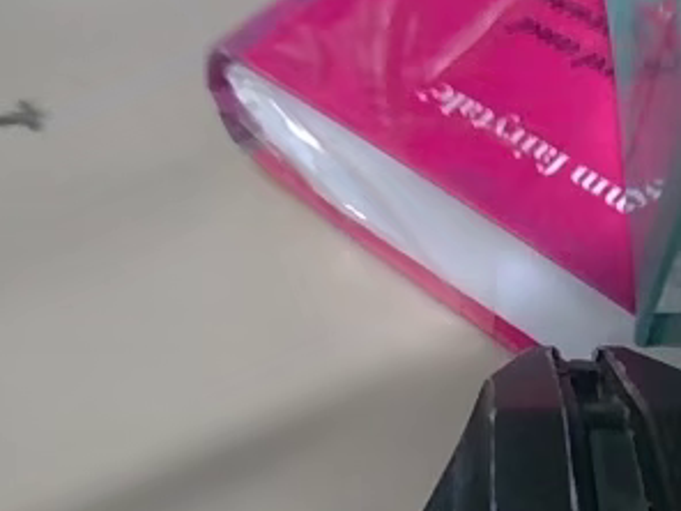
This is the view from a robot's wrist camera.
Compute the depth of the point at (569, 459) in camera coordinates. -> About 6.7 centimetres.
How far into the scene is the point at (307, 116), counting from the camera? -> Maybe 12.7 centimetres.
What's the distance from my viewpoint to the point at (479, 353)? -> The point at (479, 353) sits about 12.4 centimetres away.
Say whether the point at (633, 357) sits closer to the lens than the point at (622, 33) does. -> yes
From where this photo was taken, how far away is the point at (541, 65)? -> Roughly 12.6 centimetres from the viewpoint.
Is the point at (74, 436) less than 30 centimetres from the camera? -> yes
